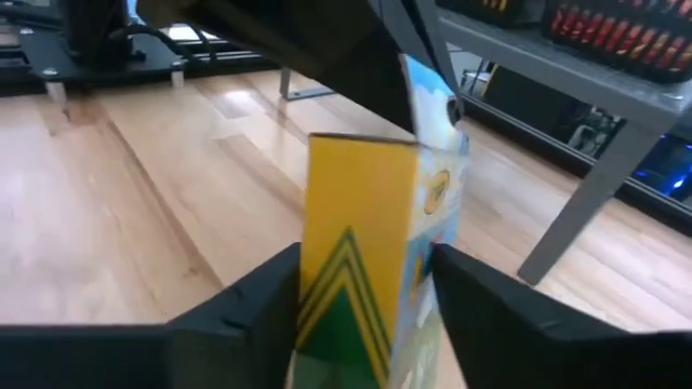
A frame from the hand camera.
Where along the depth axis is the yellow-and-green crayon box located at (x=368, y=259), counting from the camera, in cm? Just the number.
7.8
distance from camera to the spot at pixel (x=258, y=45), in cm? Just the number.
8.8
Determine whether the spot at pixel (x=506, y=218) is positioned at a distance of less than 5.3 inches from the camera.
No
